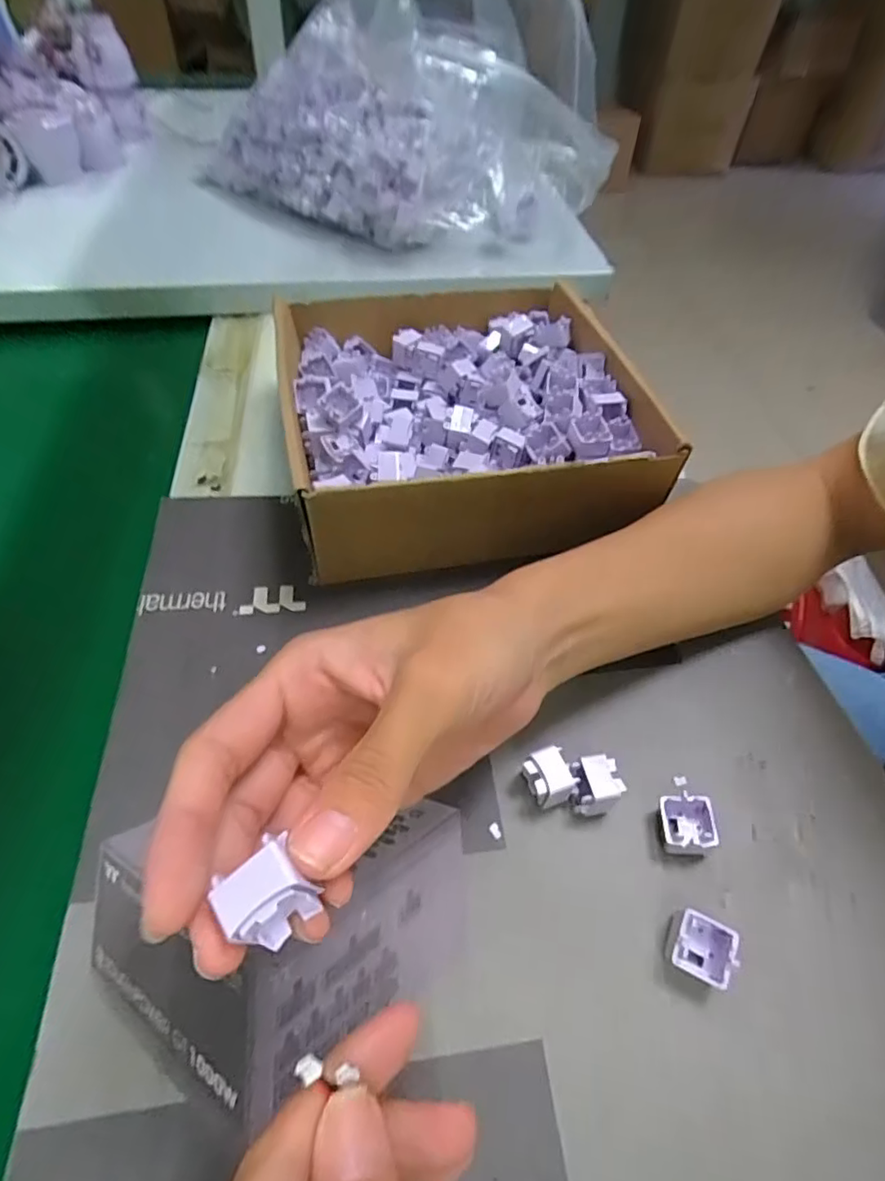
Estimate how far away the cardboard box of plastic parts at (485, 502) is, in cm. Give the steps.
Endpoints: (285, 448), (691, 448)
Real span: about 25.9 cm
Apparent span = 691 - 285 = 406 px
Focal length: about 590 px
Distance from the camera = focal length * real span / apparent span = 590 * 25.9 / 406 = 37.6 cm
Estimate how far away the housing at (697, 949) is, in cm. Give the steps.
Endpoints: (667, 931), (738, 966)
Real span: about 2.9 cm
Apparent span = sqrt((738 - 667)^2 + (966 - 931)^2) = 79 px
Distance from the camera = focal length * real span / apparent span = 590 * 2.9 / 79 = 21.7 cm
